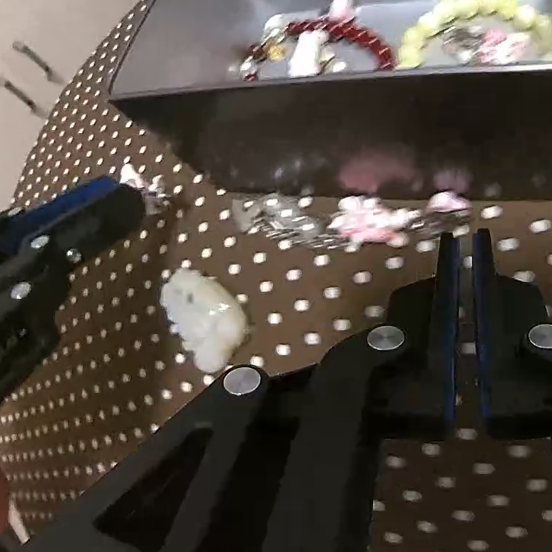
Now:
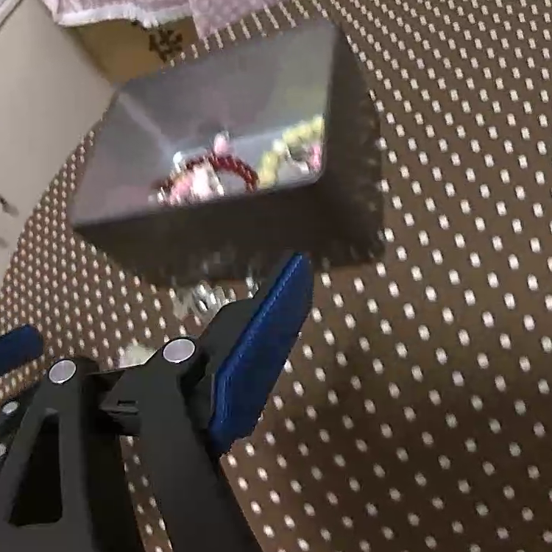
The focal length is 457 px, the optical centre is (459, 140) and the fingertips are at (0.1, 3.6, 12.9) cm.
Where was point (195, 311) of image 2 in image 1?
[265, 228]
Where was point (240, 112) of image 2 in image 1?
out of view
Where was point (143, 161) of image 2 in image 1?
[226, 22]
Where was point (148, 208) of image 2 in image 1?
[226, 81]
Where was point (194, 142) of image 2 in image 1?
[300, 3]
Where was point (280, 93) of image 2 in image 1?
out of view
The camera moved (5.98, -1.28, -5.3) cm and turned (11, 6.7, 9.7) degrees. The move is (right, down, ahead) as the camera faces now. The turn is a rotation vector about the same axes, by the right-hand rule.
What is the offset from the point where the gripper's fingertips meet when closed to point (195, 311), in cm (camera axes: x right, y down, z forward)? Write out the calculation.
Same point in image 1: (265, 228)
Lens distortion: too large to triangulate
Depth by eye ≈ 19.0 cm
Right of the camera ≈ -13.3 cm
Down from the camera ≈ 8.6 cm
Offset = (right, down, depth) − fingertips = (-13.3, 8.6, 19.0) − (0.1, 3.6, 12.9) = (-13.4, 5.0, 6.1) cm
Would closing now pinch that exact spot? no
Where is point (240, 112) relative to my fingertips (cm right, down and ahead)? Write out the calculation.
Same point in image 1: out of view, so can't triangulate
Depth by eye ≈ 23.3 cm
Right of the camera ≈ -12.2 cm
Down from the camera ≈ -1.6 cm
Offset = (right, down, depth) − fingertips = (-12.2, -1.6, 23.3) − (0.1, 3.6, 12.9) = (-12.3, -5.2, 10.4) cm
Would closing now pinch that exact spot? no
